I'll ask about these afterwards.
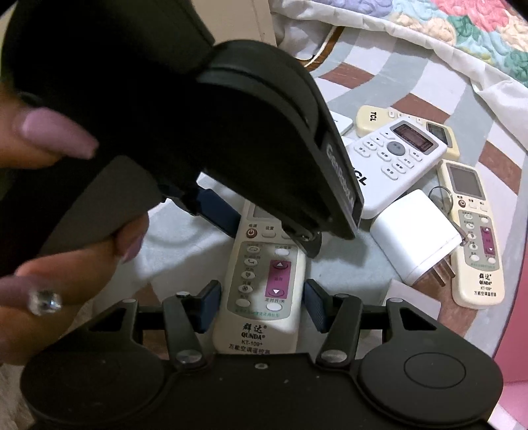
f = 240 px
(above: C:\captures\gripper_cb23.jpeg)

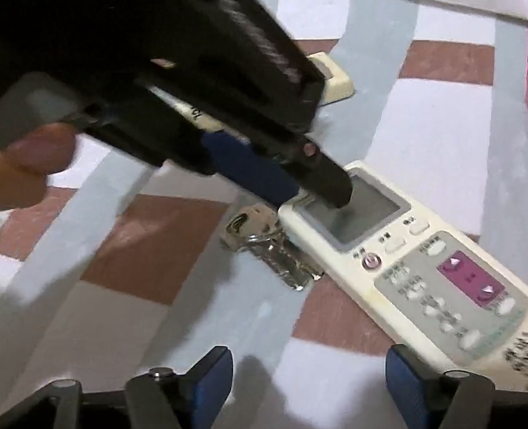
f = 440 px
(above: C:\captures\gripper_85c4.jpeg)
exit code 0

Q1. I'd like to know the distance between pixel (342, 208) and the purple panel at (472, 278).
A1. 0.067 m

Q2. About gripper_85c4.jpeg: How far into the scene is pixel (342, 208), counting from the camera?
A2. 0.200 m

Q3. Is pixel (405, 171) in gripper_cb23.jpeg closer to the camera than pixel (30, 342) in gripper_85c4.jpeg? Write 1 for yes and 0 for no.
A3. 1

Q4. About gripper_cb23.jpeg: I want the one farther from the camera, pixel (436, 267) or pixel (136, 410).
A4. Pixel (436, 267)

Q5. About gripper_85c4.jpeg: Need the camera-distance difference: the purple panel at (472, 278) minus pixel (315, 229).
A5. -0.038 m

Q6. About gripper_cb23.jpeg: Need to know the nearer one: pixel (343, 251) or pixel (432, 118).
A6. Pixel (343, 251)

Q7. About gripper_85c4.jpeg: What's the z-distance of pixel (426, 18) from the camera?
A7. 0.343 m

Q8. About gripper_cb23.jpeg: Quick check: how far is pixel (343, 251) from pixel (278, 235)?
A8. 0.047 m

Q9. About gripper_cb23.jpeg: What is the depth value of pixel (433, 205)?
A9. 0.138 m

